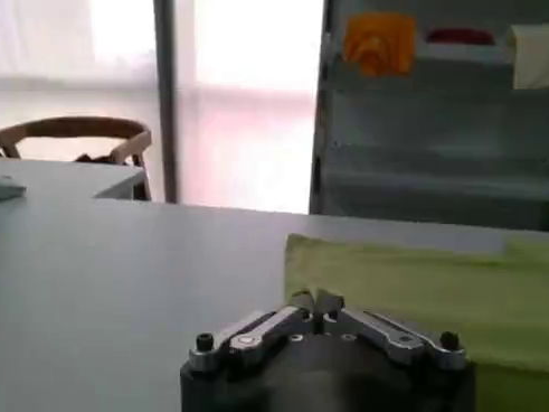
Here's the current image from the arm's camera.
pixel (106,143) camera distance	1.72 m
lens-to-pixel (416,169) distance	1.12 m
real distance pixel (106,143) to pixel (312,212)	1.00 m
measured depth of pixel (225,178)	1.75 m
